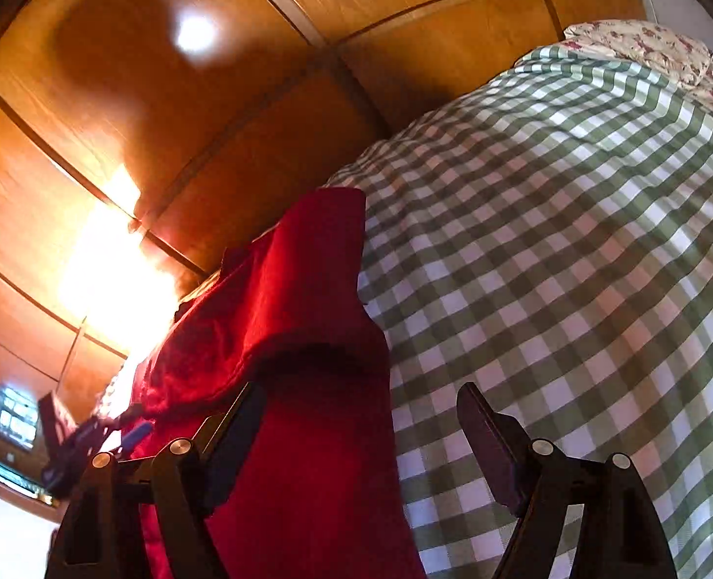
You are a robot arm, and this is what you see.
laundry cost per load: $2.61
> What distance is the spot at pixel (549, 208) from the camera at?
approximately 18.7 centimeters
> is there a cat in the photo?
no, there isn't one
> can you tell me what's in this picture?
a red piece of fabric or clothing lies partly folded on a green and white checkered bedspread, with dark gripper fingers in front and shiny wood paneling behind.
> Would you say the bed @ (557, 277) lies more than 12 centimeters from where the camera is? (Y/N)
Y
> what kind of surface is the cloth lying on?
a bed with a checkered cover
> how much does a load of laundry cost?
it costs $2.61 per load.
